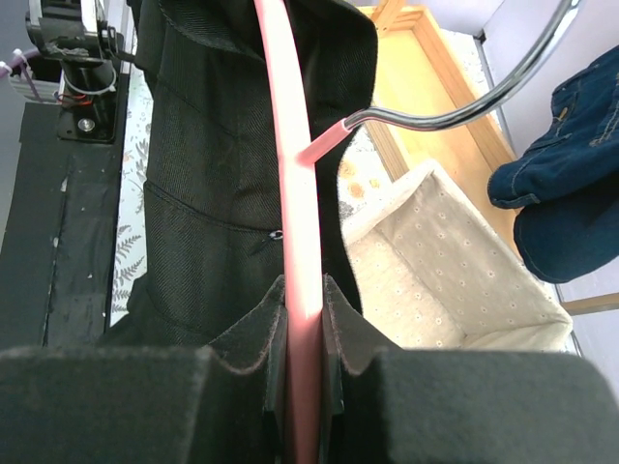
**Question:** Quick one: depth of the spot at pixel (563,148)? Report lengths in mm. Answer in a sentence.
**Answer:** From the lens, the spot at pixel (563,148) is about 406 millimeters away.

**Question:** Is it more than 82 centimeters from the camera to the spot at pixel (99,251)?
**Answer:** No

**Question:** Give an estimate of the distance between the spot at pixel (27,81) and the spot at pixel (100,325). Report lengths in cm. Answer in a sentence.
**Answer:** The estimated distance from the spot at pixel (100,325) to the spot at pixel (27,81) is 35.9 centimeters.

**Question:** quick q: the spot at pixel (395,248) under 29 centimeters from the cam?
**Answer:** No

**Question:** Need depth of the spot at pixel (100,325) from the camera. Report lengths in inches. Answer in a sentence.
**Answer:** Along the camera's viewing axis, the spot at pixel (100,325) is 17.6 inches out.

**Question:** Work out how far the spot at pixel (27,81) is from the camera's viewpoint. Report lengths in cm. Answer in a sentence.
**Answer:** In this image, the depth of the spot at pixel (27,81) is roughly 52.1 centimeters.

